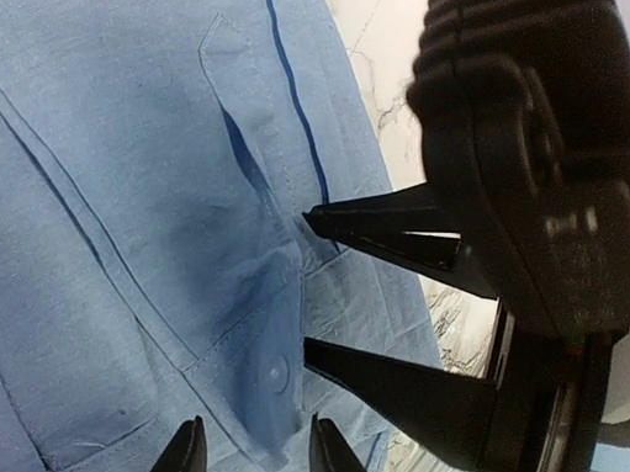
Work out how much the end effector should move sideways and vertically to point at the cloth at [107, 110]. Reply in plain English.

In the plane at right angles to the fingers, the tool must move to align with the cloth at [107, 110] by 4.5 cm to the left and 6.9 cm up.

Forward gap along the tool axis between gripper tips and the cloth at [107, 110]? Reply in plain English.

The axial distance from the jaws to the cloth at [107, 110] is 5.8 cm.

